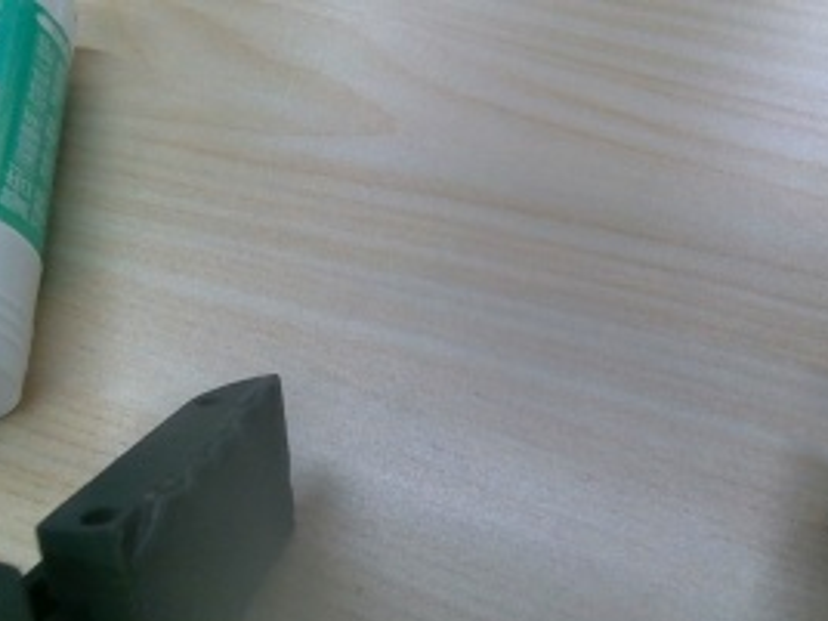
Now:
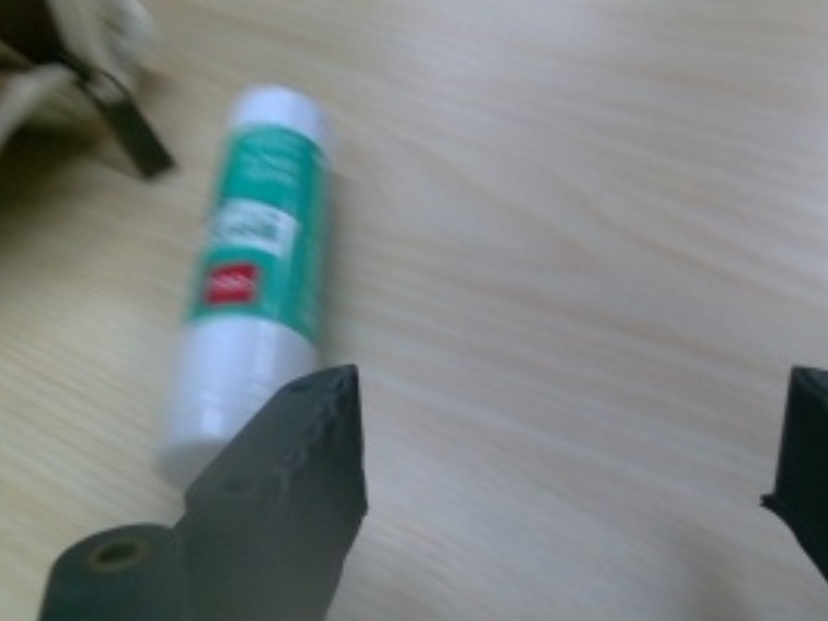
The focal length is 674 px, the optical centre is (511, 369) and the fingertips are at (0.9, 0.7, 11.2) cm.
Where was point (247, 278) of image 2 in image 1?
out of view
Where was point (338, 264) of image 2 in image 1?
[81, 148]
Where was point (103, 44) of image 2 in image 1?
out of view
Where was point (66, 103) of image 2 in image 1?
out of view
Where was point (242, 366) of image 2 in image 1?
out of view
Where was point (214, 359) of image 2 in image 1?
out of view
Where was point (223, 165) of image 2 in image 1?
out of view
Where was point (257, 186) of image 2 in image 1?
out of view
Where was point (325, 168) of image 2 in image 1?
[61, 35]
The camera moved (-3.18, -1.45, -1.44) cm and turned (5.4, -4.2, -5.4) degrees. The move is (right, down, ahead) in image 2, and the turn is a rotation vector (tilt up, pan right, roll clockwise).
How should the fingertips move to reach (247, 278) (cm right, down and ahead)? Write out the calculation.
Same point in image 1: out of view, so can't triangulate
Estimated depth ≈ 13.0 cm
Right of the camera = (x - centre x) · depth / focal length = (247 - 511) · 13.0 / 674 = -5.1 cm
Down from the camera = (y - centre y) · depth / focal length = (278 - 369) · 13.0 / 674 = -1.8 cm
Offset = (right, down, depth) - fingertips = (-5.1, -1.8, 13.0) - (0.9, 0.7, 11.2) = (-6.0, -2.5, 1.8) cm
Would closing now pinch that exact spot? no
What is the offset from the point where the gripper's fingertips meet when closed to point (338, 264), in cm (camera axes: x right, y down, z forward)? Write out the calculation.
Same point in image 1: (81, 148)
Lens distortion: small
With the camera's turn undone = (81, 148) rotated by (-5.4, 4.2, 5.4) degrees = (176, 190)
Shift in x = 176 - 338 = -162 px
Pixels from centre = 176 - 511 = -335 px
Depth = (focal length · move right - pixels from centre · move ahead) / shift = (674 · (-3.18) - (-335) · (-1.44)) / (-162) = (-2143.32 - 482.4) / (-162) = -2625.72 / (-162) = 16.2 cm
Right of the camera = (x - centre x) · depth / focal length = (338 - 511) · 16.2 / 674 = -4.2 cm
Down from the camera = (y - centre y) · depth / focal length = (264 - 369) · 16.2 / 674 = -2.5 cm
Offset = (right, down, depth) - fingertips = (-4.2, -2.5, 16.2) - (0.9, 0.7, 11.2) = (-5.1, -3.2, 5.0) cm
Would closing now pinch that exact spot? no
